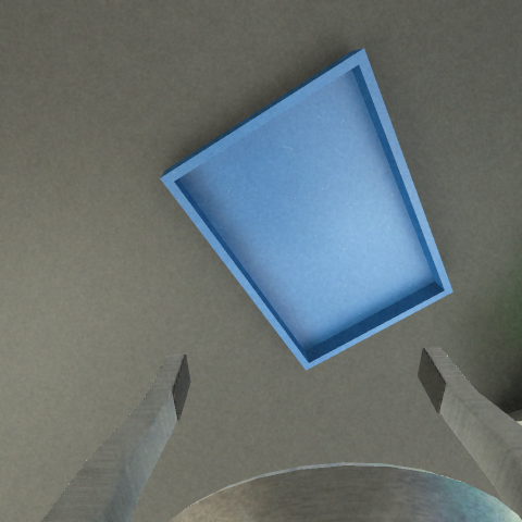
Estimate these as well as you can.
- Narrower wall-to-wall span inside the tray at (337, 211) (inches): 4
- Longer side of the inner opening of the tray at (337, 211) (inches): 5
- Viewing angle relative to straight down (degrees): 28
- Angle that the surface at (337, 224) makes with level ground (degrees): 0
